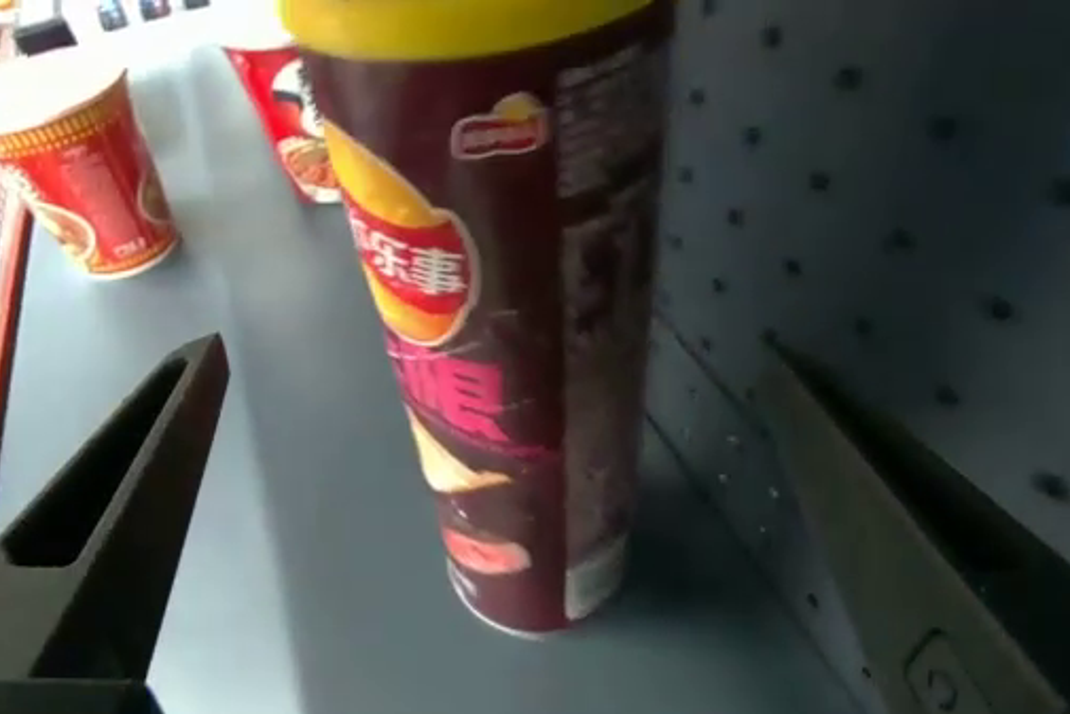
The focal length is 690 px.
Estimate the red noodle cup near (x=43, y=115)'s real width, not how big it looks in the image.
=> 76 mm.
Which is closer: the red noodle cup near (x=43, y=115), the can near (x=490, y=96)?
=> The can.
